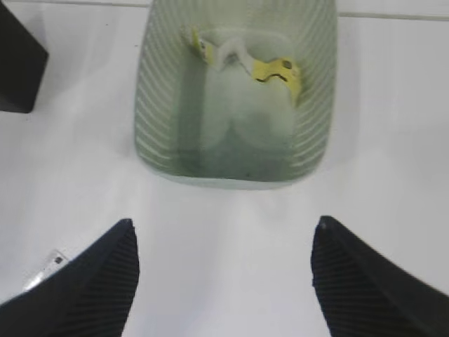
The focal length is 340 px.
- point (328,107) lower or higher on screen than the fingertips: higher
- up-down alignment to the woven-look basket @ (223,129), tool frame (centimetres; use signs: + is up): -5
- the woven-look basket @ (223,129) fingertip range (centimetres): 24
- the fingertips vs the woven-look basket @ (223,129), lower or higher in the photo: lower
